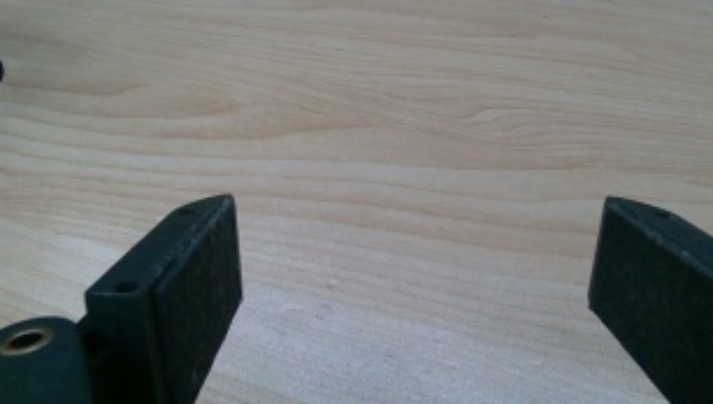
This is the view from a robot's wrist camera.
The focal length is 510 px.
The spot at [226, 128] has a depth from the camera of 8.2 in.
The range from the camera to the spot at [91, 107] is 8.7 in.
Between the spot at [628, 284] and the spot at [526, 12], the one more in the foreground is the spot at [628, 284].
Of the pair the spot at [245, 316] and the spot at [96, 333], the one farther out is the spot at [245, 316].
